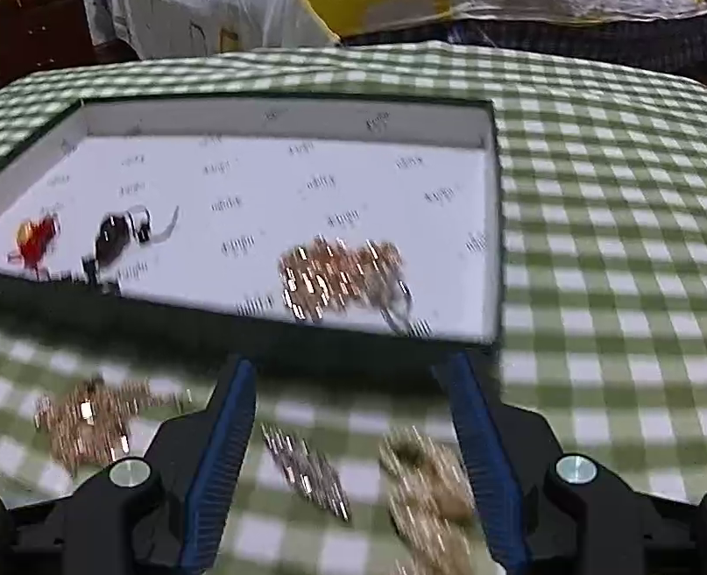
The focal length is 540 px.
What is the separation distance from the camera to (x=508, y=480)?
80mm

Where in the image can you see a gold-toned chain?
(429, 521)

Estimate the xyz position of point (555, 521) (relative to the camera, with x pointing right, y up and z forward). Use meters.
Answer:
(0.030, -0.036, 0.072)

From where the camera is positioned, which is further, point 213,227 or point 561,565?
point 213,227

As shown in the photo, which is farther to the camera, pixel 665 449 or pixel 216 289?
pixel 216 289

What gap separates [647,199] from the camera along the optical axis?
30.0 cm

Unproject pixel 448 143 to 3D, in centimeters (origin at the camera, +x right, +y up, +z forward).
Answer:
(6.4, 9.6, 34.8)

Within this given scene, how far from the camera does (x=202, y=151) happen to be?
1.192 ft

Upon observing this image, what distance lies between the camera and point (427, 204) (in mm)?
301

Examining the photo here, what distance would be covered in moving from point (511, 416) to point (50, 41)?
2342mm

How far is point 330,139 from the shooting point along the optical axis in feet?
1.20

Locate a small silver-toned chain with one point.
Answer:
(311, 469)

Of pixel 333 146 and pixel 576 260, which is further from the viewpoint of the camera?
pixel 333 146

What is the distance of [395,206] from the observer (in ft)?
0.99

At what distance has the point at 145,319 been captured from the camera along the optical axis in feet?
0.69

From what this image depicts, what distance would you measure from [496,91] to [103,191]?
0.31m

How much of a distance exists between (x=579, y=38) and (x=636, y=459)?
32.94 inches

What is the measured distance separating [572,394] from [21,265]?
0.987 feet

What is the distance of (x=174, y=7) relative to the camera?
0.97m
